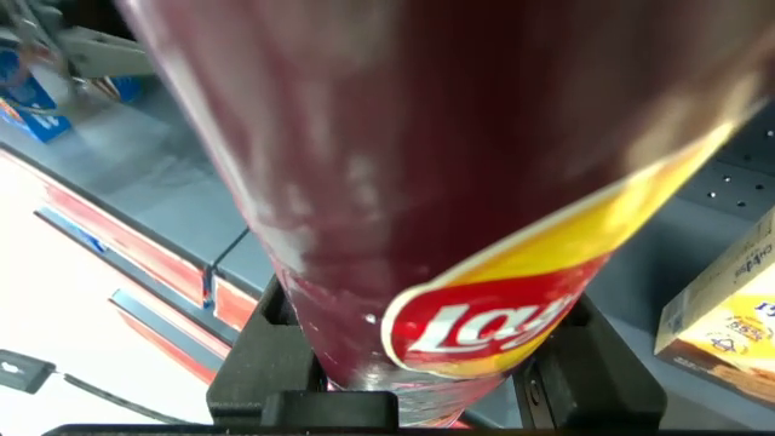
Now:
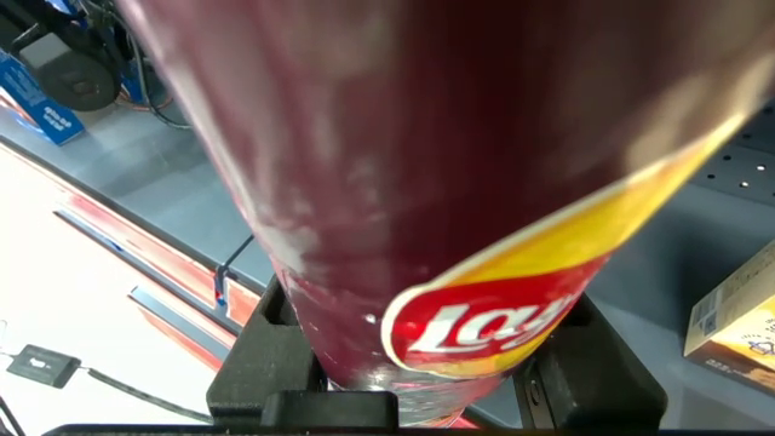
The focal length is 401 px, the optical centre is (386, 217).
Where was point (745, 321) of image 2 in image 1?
[708, 319]
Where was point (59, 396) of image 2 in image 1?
[29, 401]
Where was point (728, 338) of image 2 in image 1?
[693, 336]
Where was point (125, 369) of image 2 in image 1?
[102, 375]
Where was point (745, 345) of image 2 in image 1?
[708, 343]
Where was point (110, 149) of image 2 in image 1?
[98, 147]
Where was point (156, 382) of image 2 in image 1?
[135, 387]
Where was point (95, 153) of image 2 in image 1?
[82, 151]
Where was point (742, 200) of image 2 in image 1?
[709, 209]
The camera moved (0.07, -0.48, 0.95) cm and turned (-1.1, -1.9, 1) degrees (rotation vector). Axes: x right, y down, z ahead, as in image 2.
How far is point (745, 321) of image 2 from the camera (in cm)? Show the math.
In image 1: (708, 319)
Lens distortion: small
With the camera's turn undone = (708, 319) rotated by (1.1, 1.9, -1) degrees = (731, 308)
Shift in x = 731 - 745 = -14 px
Pixels from centre = 731 - 386 = 345 px
Depth = (focal length * move right - pixels from centre * move ahead) / shift = (401 * 0.07 - 345 * 0.95) / (-14) = (28.07 - 327.75) / (-14) = -299.68 / (-14) = 21.4 cm
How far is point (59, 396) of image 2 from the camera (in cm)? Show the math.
In image 1: (29, 401)
Lens distortion: small
With the camera's turn undone = (29, 401) rotated by (1.1, 1.9, -1) degrees = (58, 393)
Shift in y = 393 - 396 = -3 px, too small to triangulate
Estimated depth: about 135.3 cm
